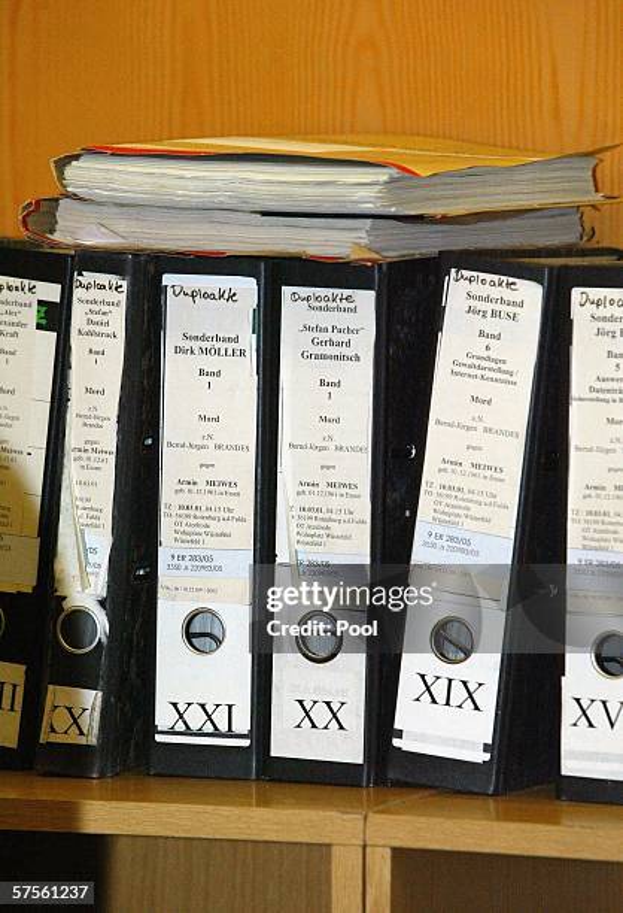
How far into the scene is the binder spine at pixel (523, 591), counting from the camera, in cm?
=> 126.9 centimetres
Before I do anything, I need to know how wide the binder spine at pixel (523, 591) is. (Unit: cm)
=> 8.3 centimetres
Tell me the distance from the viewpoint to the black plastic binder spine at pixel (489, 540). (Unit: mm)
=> 1259 millimetres
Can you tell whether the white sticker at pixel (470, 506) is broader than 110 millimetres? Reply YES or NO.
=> NO
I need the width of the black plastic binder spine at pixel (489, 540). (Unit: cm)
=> 8.5 centimetres
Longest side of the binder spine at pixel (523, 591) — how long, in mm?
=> 308 millimetres
